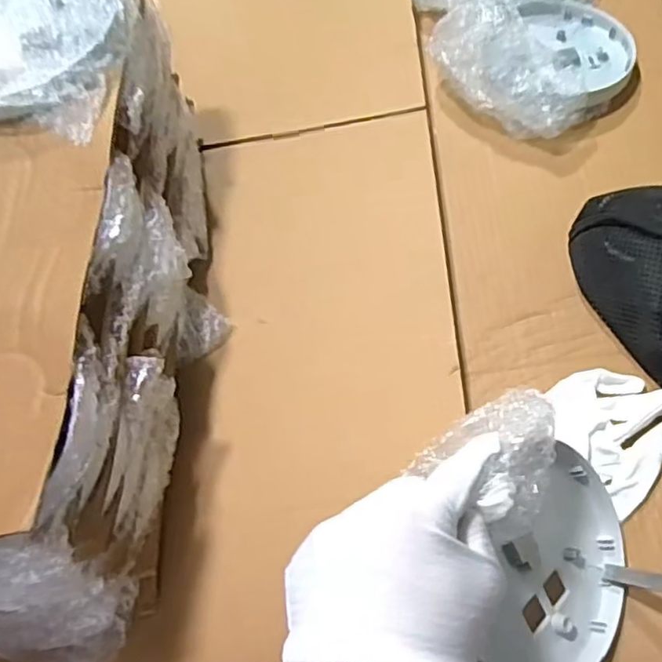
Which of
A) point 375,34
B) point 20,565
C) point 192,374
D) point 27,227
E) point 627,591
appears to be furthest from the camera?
point 375,34

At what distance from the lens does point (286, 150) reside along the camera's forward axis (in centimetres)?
57.6

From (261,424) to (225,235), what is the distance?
6.69 inches

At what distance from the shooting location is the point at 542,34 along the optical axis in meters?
0.585

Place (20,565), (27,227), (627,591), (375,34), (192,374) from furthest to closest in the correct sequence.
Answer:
(375,34), (192,374), (27,227), (627,591), (20,565)

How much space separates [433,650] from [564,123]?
443 millimetres

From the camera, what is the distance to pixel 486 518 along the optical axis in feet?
0.925

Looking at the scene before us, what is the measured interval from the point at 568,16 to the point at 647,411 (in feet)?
1.330

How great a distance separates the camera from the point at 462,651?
9.38 inches

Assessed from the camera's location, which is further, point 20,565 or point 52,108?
point 52,108

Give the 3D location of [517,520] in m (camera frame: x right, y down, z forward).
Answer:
(0.099, 0.101, 0.311)

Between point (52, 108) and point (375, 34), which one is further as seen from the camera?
point (375, 34)

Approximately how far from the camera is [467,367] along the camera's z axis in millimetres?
445

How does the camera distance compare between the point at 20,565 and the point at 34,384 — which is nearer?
the point at 20,565

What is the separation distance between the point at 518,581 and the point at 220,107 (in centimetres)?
48.7

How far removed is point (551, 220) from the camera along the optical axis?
19.43 inches

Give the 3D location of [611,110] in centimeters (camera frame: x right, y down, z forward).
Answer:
(25.3, -19.6, 53.5)

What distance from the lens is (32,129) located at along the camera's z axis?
0.443 meters

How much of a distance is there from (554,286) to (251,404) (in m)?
0.242

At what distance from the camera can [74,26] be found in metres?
0.472

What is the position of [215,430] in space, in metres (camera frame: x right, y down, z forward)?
(-0.074, 0.071, 0.452)

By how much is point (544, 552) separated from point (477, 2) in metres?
0.494

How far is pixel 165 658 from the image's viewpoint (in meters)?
0.391
